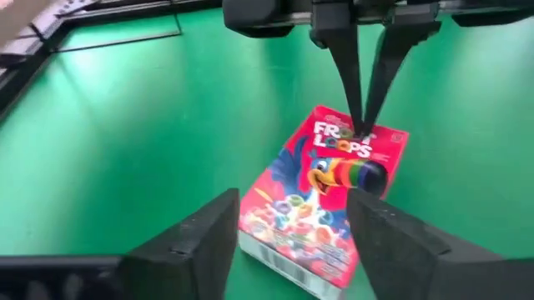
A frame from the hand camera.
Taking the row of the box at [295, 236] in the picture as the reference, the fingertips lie above it.
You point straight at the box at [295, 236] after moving 0.004 metres right and 0.036 metres down.
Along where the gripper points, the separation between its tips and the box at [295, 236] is 0.023 metres.
